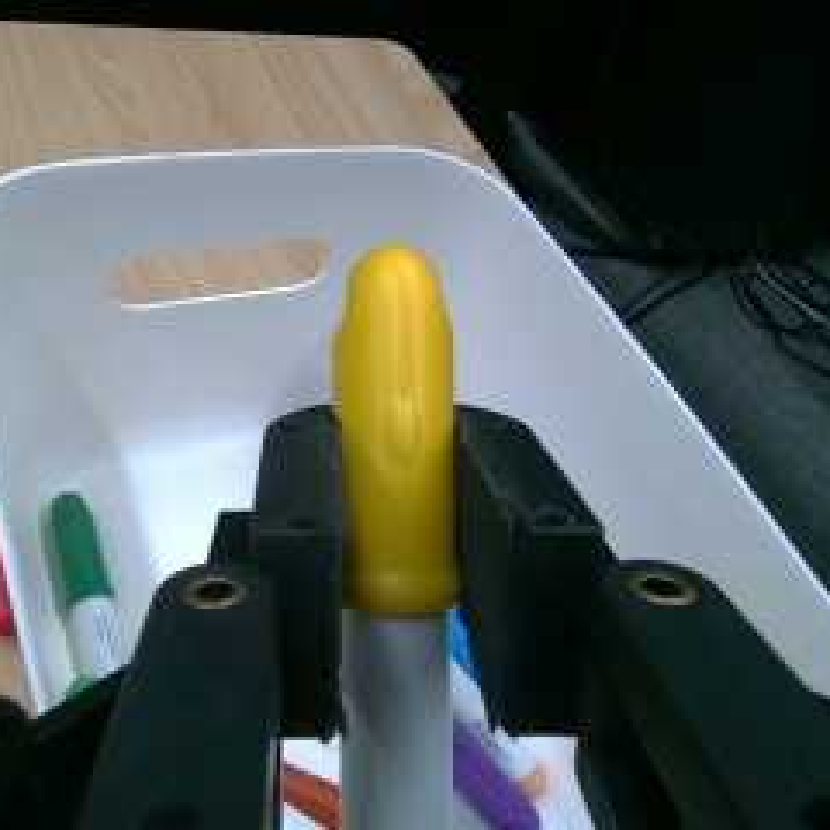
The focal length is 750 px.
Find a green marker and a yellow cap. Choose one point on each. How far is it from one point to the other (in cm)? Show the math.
Green marker: at (70, 520), depth ≈ 28.3 cm
Yellow cap: at (392, 340), depth ≈ 10.2 cm
Gap across the image ≈ 11.7 cm
Depth gap = 28.3 − 10.2 = 18.1 cm
Total distance = √(gap across the image² + depth gap²) = √(11.7² + 18.1²) = 21.6 cm
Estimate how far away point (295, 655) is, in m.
0.074
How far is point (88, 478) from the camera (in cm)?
30.6
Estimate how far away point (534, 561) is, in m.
0.072
